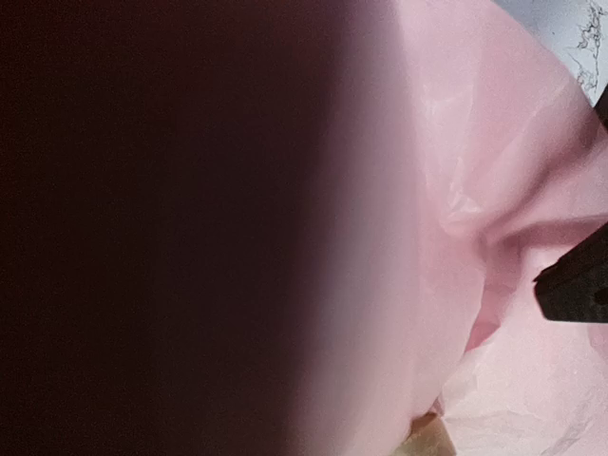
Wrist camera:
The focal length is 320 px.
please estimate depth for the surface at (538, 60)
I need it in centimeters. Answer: about 13.8 cm
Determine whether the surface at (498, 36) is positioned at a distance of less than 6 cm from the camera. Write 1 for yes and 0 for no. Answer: 0
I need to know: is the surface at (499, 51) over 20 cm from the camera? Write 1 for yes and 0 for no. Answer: 0
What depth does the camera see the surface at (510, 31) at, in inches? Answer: about 5.4 in
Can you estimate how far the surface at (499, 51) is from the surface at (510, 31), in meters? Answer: about 0.023 m
